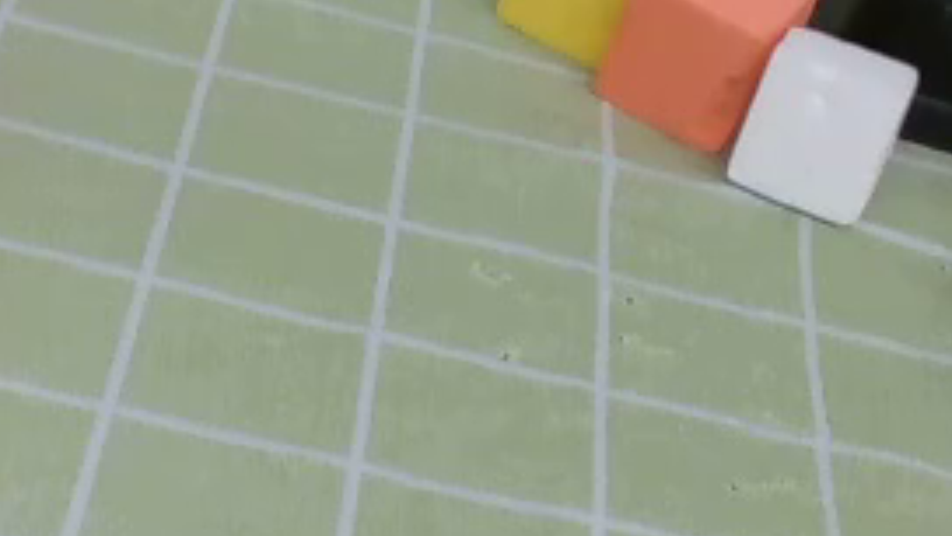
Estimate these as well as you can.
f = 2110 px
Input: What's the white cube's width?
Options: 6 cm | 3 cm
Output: 3 cm
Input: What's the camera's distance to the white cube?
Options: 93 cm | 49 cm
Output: 49 cm
